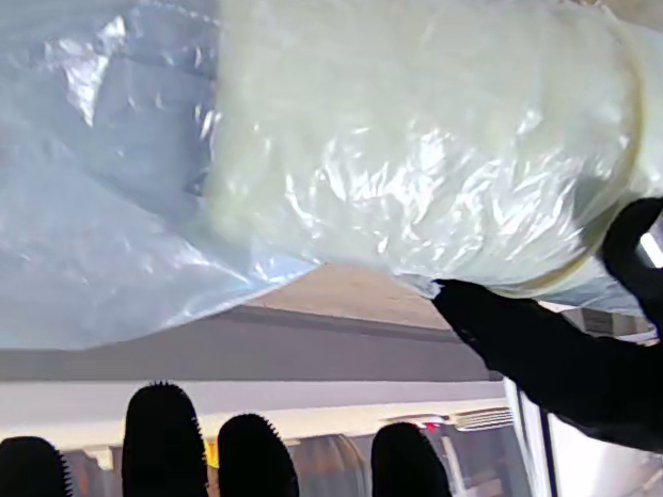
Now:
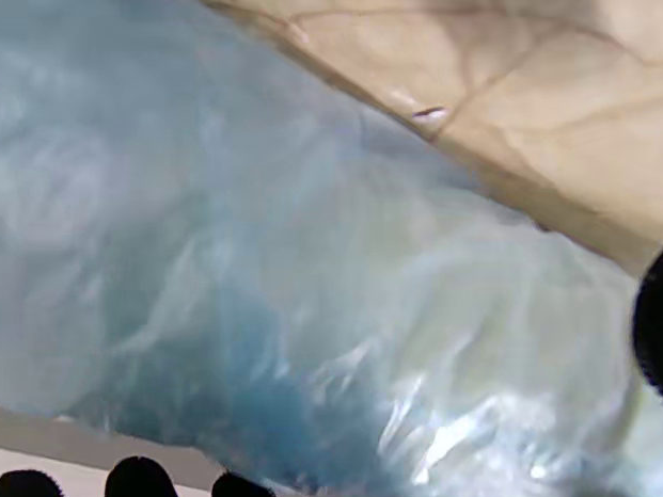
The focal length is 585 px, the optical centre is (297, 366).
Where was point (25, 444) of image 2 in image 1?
[0, 371]
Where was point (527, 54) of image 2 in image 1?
out of view
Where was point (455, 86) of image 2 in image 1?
out of view
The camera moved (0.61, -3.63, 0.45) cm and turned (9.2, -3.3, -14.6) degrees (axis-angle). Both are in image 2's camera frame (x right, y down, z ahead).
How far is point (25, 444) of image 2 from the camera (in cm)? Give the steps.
Match in image 1: (0, 371)
Lens distortion: small
Corrected for the turn = (0, 371) rotated by (-9.2, 3.3, 14.6) degrees = (36, 394)
Shift in y = 394 - 444 = -50 px
Pixels from centre = 394 - 366 = 28 px
Depth = (focal length * move down - pixels from centre * move ahead) / shift = (585 * (-3.63) - 28 * 0.45) / (-50) = (-2123.55 - 12.6) / (-50) = -2136.15 / (-50) = 42.7 cm
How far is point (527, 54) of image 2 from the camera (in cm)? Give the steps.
Match in image 1: out of view, so can't triangulate
Depth by eye ≈ 11.0 cm
